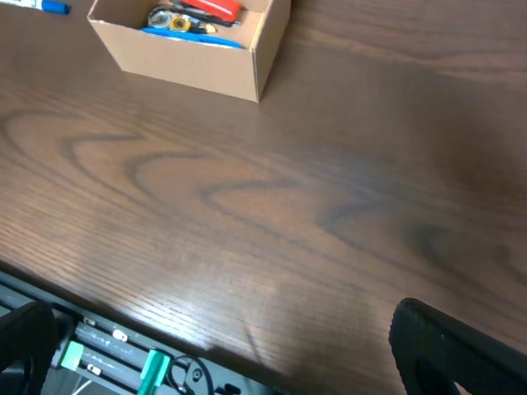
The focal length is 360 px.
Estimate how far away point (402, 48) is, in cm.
42.6
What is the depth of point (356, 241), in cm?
37.3
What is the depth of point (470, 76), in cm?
40.4
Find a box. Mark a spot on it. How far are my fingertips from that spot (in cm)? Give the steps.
Where the fingertips would meet: pixel (218, 326), depth ≈ 9.5 cm
Box: pixel (224, 70), depth ≈ 38.9 cm
Forward = object depth - fingertip depth = 38.9 - 9.5 = 29.4 cm
Right of the fingertips ≈ 0.5 cm
Down from the fingertips ≈ -17.2 cm
Straight-line distance = √(forward² + right² + down²) = √(29.4² + 0.5² + (-17.2)²) = 34.1 cm
